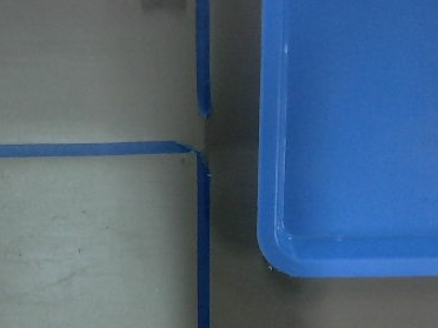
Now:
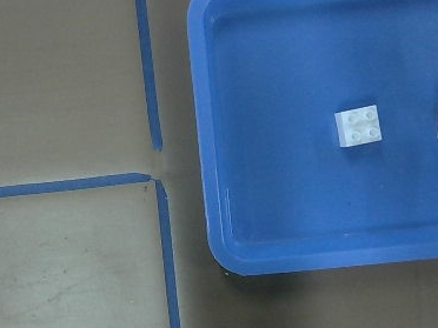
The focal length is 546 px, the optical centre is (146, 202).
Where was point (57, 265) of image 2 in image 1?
[70, 242]
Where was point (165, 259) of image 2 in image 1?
[200, 245]
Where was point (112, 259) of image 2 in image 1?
[137, 240]
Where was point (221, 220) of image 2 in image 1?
[276, 210]
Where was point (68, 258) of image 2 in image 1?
[85, 235]
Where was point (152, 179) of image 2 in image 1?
[193, 150]
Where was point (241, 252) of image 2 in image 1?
[293, 246]
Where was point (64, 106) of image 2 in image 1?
[92, 49]
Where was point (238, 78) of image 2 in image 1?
[315, 32]
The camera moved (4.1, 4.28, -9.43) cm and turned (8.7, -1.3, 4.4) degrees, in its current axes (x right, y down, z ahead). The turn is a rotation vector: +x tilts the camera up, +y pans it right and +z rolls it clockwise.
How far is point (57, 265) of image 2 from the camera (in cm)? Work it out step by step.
Same point in image 1: (70, 242)
Lens distortion: small
With the camera's turn undone = (70, 242) rotated by (-8.7, 1.3, -4.4) degrees = (88, 332)
Parallax in y = 332 - 265 = 67 px
Pixels from centre = 332 - 202 = 130 px
Depth = (focal length * move down - pixels from centre * move ahead) / parallax = (546 * 4.28 - 130 * (-9.43)) / 67 = (2336.88 - (-1225.9)) / 67 = 3562.78 / 67 = 53.2 cm
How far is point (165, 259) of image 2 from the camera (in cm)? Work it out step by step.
Same point in image 1: (200, 245)
Lens distortion: small
With the camera's turn undone = (200, 245) rotated by (-8.7, 1.3, -4.4) degrees = (220, 325)
Parallax in y = 325 - 259 = 66 px
Pixels from centre = 325 - 202 = 123 px
Depth = (focal length * move down - pixels from centre * move ahead) / parallax = (546 * 4.28 - 123 * (-9.43)) / 66 = (2336.88 - (-1159.89)) / 66 = 3496.77 / 66 = 53.0 cm
